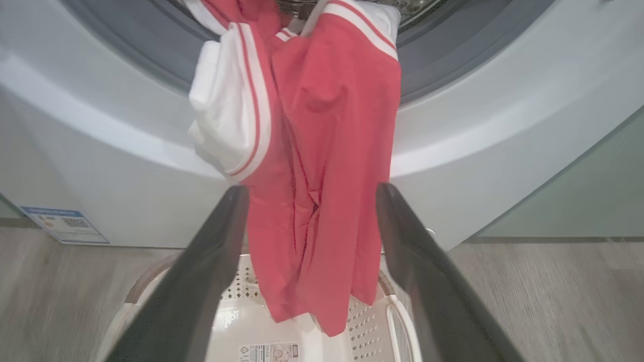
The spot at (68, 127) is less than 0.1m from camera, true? no
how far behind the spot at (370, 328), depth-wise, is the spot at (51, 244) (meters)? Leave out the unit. 0.09
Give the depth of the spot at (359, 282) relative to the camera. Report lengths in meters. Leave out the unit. 0.40
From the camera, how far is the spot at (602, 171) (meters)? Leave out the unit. 0.39
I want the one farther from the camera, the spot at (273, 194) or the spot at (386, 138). spot at (273, 194)
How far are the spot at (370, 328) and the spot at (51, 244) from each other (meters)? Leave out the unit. 0.52
